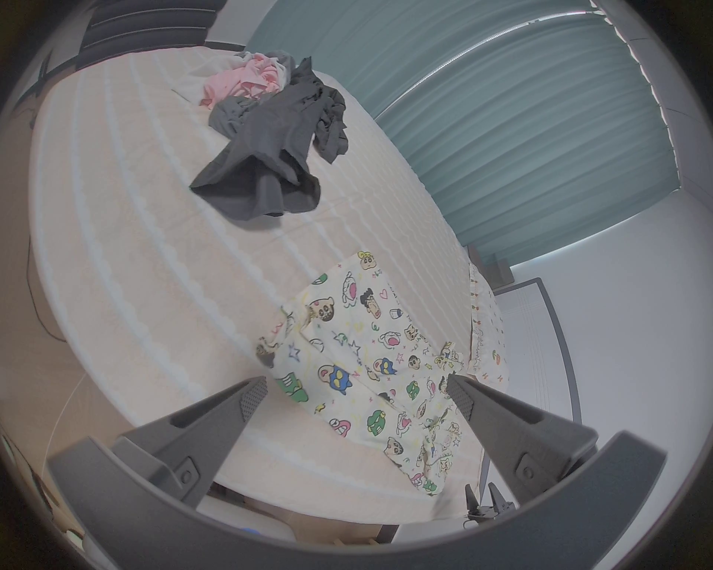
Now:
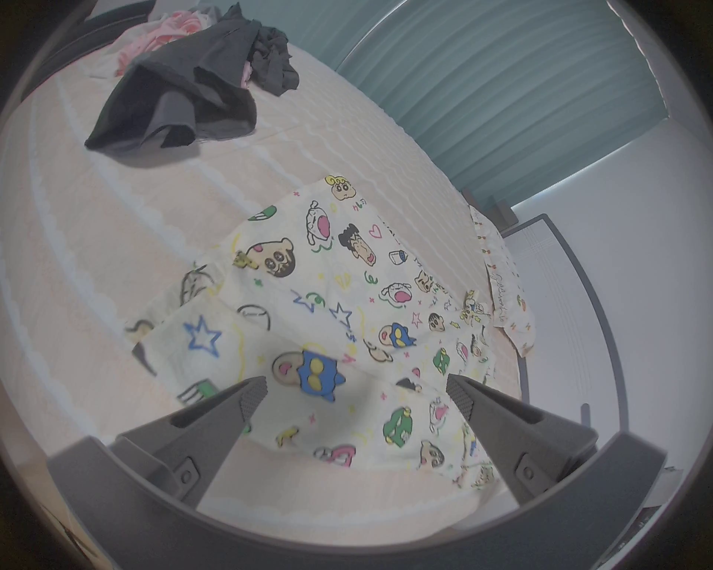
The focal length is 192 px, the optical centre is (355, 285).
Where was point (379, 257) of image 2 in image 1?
[383, 313]
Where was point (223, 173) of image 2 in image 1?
[297, 246]
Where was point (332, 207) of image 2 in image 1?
[359, 276]
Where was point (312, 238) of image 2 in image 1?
[345, 298]
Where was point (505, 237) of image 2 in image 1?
[498, 295]
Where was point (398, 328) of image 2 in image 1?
[386, 362]
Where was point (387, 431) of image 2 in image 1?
[369, 423]
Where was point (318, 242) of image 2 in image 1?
[348, 301]
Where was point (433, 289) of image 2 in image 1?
[417, 338]
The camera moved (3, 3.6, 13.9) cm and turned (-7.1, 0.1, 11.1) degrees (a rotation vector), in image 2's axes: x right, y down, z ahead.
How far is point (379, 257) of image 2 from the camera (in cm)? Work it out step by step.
Same point in image 1: (383, 313)
Lens distortion: small
Without the rotation = (383, 313) rotated by (7.1, -0.1, -11.1) degrees = (385, 283)
Disparity in y = 283 - 257 = 26 px
Pixels from centre = 283 - 285 = -2 px
Depth = (focal length × move down - pixels from centre × move ahead) / disparity = (192 × 3.6 - (-2) × 13.9) / 26 = (691.2 - (-27.8)) / 26 = 719 / 26 = 27.7 cm
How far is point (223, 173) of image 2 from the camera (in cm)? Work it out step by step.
Same point in image 1: (297, 246)
Lens distortion: too large to triangulate
Estimated depth ≈ 16.5 cm
